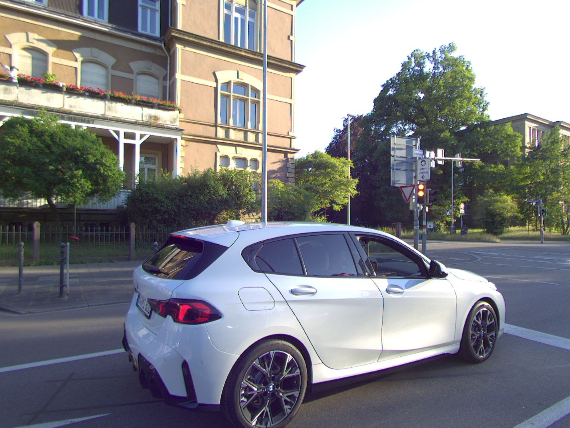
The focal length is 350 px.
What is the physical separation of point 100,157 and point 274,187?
352 inches

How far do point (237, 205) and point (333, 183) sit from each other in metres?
8.09

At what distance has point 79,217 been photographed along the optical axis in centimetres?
1493

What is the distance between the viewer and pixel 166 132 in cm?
1716

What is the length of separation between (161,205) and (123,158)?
5849 millimetres

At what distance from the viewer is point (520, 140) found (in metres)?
51.0

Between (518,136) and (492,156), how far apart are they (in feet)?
13.8

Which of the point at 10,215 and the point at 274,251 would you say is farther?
the point at 10,215

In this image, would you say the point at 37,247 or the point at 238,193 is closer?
the point at 37,247

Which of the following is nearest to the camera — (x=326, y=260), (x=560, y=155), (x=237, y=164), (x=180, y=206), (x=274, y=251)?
(x=274, y=251)

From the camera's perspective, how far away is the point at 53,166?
1167 cm

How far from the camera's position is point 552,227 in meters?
42.5

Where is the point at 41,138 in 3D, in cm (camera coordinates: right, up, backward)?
(-842, 249, -1187)

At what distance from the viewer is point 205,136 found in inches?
735

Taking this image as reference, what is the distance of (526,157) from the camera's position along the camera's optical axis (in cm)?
4098

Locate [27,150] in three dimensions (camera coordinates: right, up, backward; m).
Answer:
(-8.50, 2.01, -11.34)

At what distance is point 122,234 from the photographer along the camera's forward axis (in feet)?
51.9

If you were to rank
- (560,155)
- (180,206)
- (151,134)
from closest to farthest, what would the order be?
(180,206) < (151,134) < (560,155)

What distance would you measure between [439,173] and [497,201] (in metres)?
14.9

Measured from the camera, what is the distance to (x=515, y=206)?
45.1 metres

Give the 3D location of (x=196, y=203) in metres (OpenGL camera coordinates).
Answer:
(-3.73, 0.43, -14.54)

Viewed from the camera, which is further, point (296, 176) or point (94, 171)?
point (296, 176)

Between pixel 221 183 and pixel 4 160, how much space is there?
7.80 metres
